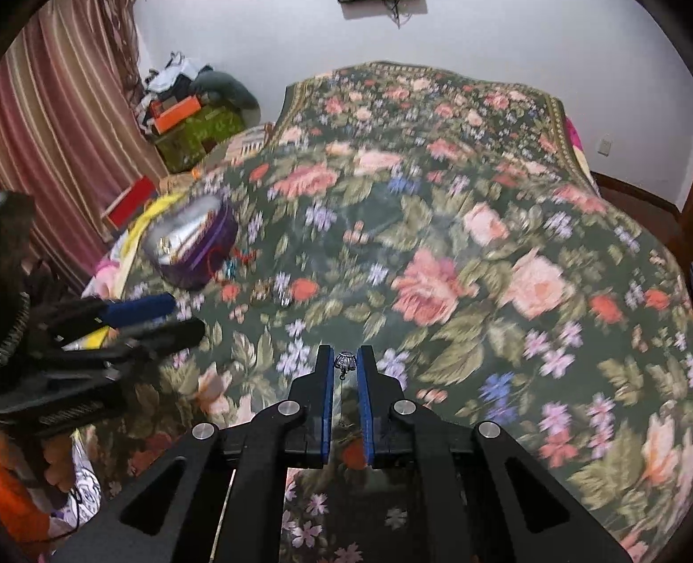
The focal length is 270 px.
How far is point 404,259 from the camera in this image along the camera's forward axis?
19.1cm

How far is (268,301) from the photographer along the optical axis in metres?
0.200

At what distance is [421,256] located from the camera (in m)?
0.188

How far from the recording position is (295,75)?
4.059 ft

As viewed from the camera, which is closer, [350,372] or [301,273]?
[350,372]

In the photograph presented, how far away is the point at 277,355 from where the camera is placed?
16.9 cm

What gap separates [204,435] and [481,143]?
59.9 cm

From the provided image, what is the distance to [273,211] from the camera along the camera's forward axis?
9.50 inches

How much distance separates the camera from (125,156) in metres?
1.182

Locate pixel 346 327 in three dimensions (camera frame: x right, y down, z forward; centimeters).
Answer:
(0.0, 3.0, 17.6)

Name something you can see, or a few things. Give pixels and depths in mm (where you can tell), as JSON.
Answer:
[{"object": "striped curtain", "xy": [60, 126]}, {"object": "small silver earring", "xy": [345, 361]}, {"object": "tin", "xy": [193, 247], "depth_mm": 206}]

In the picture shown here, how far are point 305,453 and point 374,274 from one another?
0.143 meters

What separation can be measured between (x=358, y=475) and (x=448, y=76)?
2.684ft

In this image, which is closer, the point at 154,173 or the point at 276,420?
the point at 276,420

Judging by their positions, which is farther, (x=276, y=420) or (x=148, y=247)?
(x=148, y=247)

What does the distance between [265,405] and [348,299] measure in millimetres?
89

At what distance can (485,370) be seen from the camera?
112 millimetres

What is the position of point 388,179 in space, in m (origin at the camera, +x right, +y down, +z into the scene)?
(0.037, -0.088, 0.225)
